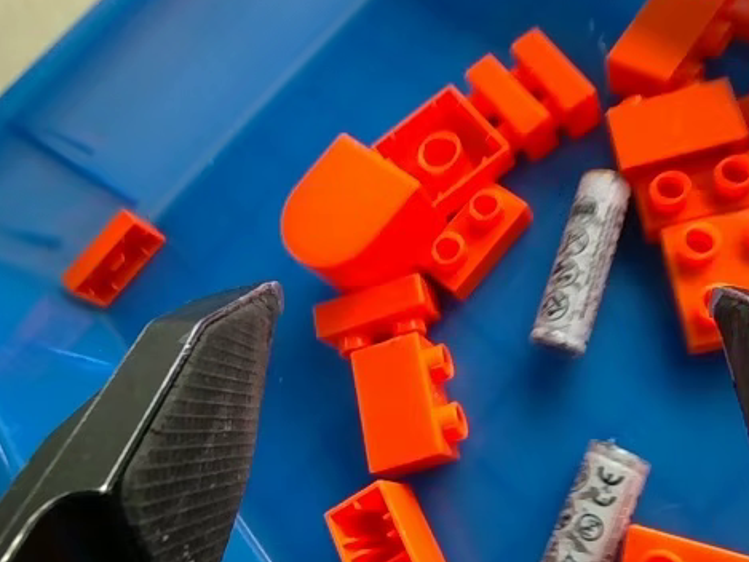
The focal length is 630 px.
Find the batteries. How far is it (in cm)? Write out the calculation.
Pixel: (578, 262)
Edge pixels: (556, 347), (613, 171)
Span in pixels = √((613 − 556)² + (347 − 171)²) = 185 px
Physical span ≈ 4.8 cm
Distance = focal length × physical span ÷ span in pixels = 630 × 4.8 ÷ 185 = 16.3 cm
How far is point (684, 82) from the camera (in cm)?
16.6
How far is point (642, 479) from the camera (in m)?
0.134
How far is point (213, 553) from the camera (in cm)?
7.2
